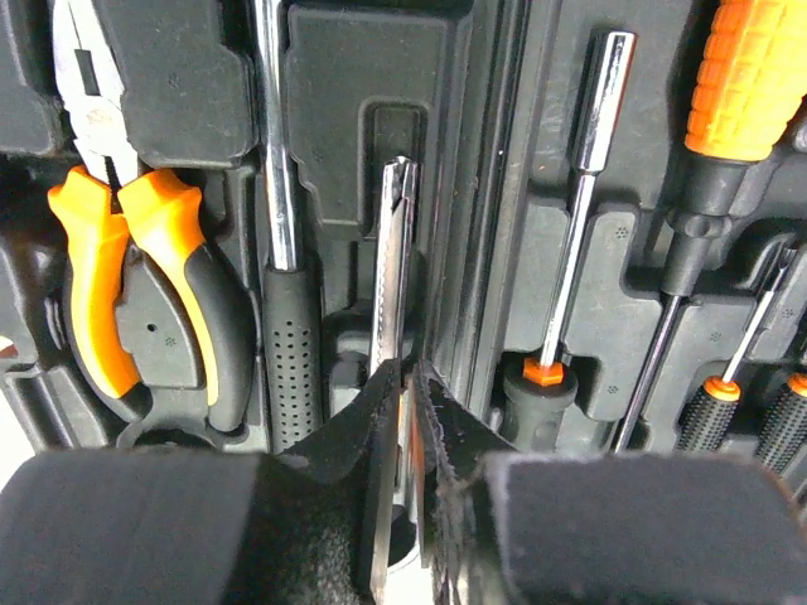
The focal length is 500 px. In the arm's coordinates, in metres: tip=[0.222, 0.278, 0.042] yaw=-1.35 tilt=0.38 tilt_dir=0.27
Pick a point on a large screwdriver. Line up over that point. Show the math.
Large screwdriver: pixel (752, 76)
Where the gripper would land: (406, 349)
Error right in the image ≈ 0.082 m
Error up in the image ≈ 0.080 m
Image right, in the arm's axes = (cos(yaw), sin(yaw)) = (cos(-1.35), sin(-1.35)) = (0.219, -0.976)
Image up, in the arm's axes = (-sin(yaw), cos(yaw)) = (0.976, 0.219)
Move = error right × image right + error up × image up = 0.082 × (0.219, -0.976) + 0.080 × (0.976, 0.219) = (0.096, -0.063) m
Target = tip + move = (0.222, 0.278) + (0.096, -0.063) = (0.318, 0.215) m
Length of the move = √(0.096² + (-0.063)²) = 0.115 m
Already lined up (within 0.02 m)? 0.115 ≥ 0.02, so no
